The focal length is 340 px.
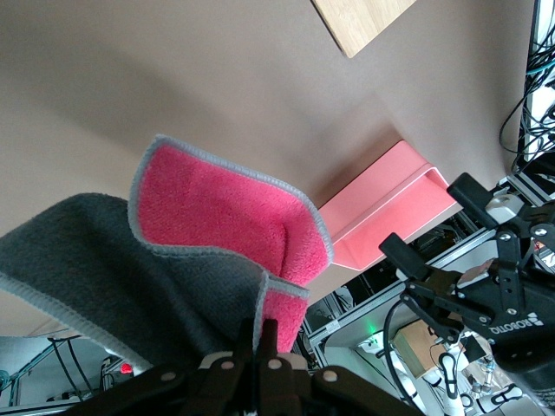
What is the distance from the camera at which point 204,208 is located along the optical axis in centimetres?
20.0

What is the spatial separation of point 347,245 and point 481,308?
605mm

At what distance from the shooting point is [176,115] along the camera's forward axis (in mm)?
476

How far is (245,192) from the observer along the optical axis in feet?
0.67

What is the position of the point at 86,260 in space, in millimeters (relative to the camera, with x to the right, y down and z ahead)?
(-91, 23, 157)

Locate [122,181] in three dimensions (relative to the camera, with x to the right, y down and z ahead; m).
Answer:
(-0.249, -0.048, 0.528)

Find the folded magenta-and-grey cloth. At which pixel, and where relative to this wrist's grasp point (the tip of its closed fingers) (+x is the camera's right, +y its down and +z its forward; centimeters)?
[217,252], offset (-2.0, -4.2, -0.1)

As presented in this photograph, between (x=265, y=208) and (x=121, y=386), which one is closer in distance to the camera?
(x=121, y=386)

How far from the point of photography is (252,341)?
139 millimetres

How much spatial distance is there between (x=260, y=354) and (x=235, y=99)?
43.0 cm

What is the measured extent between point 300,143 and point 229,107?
0.17 meters

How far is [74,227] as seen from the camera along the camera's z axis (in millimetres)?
161

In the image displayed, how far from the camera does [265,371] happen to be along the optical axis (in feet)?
0.37

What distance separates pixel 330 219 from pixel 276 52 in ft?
1.41

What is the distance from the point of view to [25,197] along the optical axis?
0.48m

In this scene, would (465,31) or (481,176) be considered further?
(481,176)

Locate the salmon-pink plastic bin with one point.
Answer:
[389, 208]

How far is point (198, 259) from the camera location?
16.3cm
